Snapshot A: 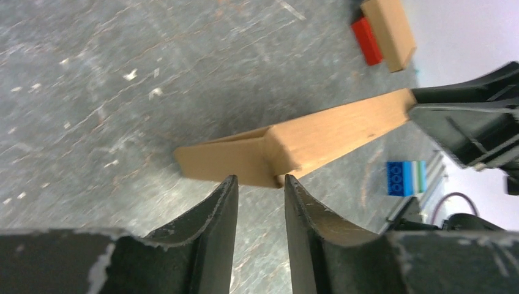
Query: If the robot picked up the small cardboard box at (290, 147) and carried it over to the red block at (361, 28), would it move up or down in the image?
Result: up
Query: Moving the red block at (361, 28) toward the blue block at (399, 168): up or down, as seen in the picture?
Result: down
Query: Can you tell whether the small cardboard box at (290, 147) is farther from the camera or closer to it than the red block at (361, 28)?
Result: closer
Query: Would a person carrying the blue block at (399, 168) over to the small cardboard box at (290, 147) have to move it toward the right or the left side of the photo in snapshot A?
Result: left
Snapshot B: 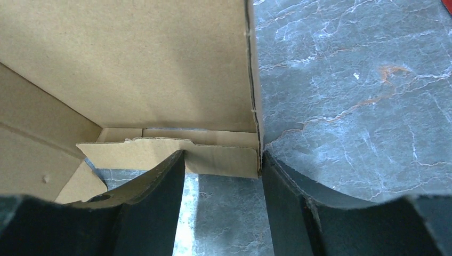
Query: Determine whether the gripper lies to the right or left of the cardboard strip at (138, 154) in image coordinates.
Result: right
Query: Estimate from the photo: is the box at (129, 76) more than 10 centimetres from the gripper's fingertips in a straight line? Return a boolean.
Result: False
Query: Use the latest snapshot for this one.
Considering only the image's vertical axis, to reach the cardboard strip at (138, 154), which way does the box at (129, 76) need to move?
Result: down
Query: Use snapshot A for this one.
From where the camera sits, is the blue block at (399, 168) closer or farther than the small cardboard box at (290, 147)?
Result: farther
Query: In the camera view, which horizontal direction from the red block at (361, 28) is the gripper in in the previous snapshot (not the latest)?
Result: left
